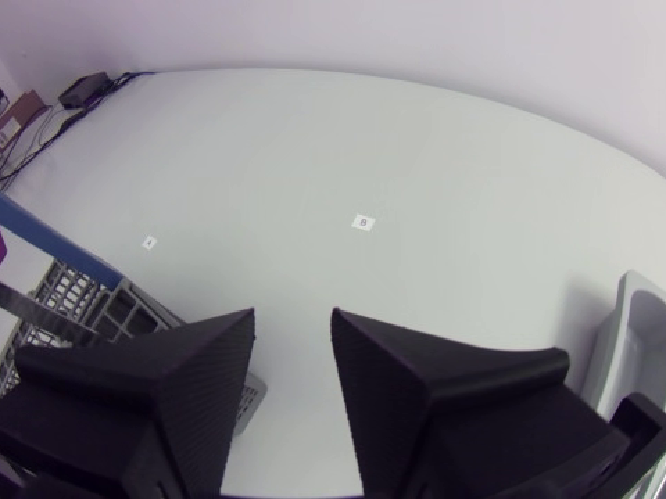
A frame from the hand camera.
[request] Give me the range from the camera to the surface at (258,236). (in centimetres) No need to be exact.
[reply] 30 cm
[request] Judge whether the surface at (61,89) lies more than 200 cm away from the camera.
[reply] no
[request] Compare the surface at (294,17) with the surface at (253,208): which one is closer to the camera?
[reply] the surface at (253,208)
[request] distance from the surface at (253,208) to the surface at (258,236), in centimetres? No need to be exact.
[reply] 4 cm
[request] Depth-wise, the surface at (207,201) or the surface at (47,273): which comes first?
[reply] the surface at (47,273)
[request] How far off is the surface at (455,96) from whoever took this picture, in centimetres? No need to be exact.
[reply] 38 cm
